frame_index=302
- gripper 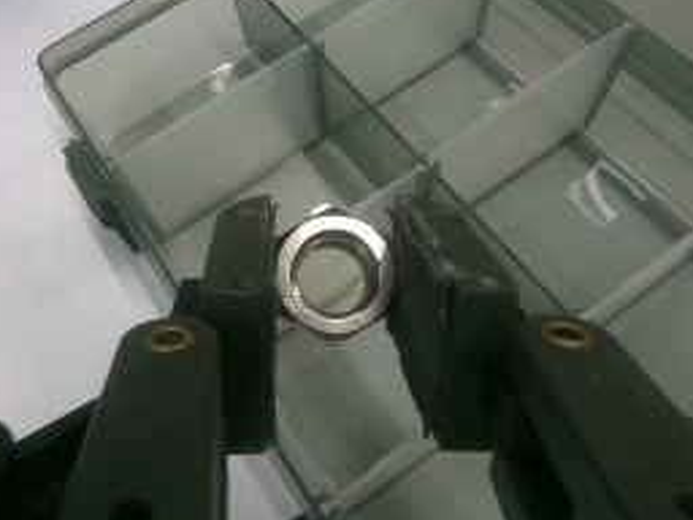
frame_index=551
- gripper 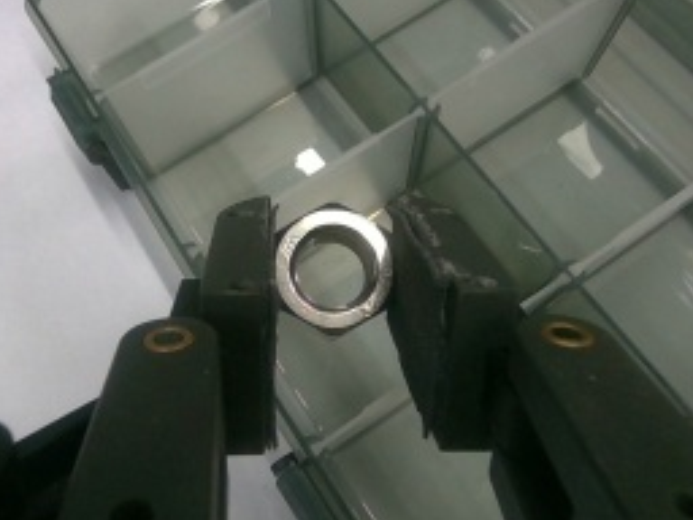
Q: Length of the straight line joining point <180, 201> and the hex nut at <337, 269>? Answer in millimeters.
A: Approx. 52 millimetres.
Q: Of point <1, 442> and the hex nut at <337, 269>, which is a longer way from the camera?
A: The hex nut at <337, 269>.
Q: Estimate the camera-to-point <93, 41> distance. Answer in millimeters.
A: Approx. 178 millimetres.
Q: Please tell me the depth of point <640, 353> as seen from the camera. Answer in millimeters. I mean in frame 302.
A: Approx. 159 millimetres.
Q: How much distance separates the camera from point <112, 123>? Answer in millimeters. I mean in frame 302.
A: Approx. 192 millimetres.
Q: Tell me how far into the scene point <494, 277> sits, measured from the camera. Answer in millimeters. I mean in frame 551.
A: Approx. 79 millimetres.
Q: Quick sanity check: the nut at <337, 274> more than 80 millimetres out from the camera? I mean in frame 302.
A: Yes.
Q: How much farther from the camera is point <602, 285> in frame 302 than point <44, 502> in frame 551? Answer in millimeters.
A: 106 millimetres.
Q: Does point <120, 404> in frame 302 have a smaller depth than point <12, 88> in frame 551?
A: Yes.
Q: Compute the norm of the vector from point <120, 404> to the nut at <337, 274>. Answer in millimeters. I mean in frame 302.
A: Approx. 106 millimetres.
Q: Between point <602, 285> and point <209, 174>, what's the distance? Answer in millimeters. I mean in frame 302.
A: Approx. 114 millimetres.
